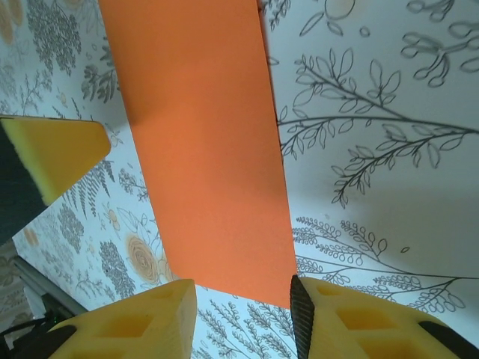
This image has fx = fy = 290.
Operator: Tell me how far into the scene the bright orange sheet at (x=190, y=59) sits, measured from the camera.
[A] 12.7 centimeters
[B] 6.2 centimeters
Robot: A
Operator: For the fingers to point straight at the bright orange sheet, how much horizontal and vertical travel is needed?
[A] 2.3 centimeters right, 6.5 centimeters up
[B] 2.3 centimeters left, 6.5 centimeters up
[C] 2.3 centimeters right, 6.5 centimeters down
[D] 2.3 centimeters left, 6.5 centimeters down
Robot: B
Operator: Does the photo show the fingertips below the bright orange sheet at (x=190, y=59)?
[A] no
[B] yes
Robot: B
